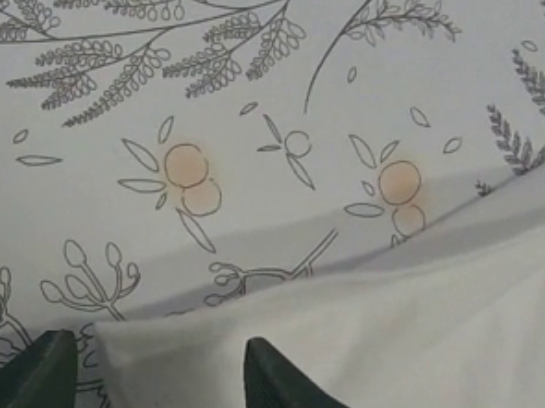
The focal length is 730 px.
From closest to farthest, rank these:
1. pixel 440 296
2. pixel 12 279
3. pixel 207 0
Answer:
1. pixel 12 279
2. pixel 207 0
3. pixel 440 296

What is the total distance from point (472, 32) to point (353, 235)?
2.58 inches

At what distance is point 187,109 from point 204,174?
0.015 metres

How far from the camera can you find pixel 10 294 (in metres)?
0.145

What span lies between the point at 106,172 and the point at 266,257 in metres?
0.043

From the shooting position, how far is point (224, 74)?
17.1cm

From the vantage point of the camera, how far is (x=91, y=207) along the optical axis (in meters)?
0.154

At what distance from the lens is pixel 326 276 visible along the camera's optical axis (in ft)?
0.589

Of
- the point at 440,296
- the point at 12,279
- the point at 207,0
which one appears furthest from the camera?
the point at 440,296

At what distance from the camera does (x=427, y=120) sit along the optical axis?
19.7cm

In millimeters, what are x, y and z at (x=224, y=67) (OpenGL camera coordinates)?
(-12, 31, -171)

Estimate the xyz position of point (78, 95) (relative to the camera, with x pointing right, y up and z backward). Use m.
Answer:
(-0.042, 0.024, -0.155)

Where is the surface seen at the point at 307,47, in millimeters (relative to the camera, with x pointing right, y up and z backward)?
(8, 38, -182)

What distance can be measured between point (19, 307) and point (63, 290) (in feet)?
0.033

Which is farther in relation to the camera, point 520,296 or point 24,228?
point 520,296

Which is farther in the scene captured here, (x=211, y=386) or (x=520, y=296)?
(x=520, y=296)

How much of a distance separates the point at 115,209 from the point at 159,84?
0.099 feet

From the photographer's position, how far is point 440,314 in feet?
0.636

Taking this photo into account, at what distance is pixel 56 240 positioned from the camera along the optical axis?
150 millimetres

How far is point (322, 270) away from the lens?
0.179 metres

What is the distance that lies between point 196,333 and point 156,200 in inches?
1.23

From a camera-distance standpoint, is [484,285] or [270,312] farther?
[484,285]

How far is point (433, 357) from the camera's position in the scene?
7.56 inches
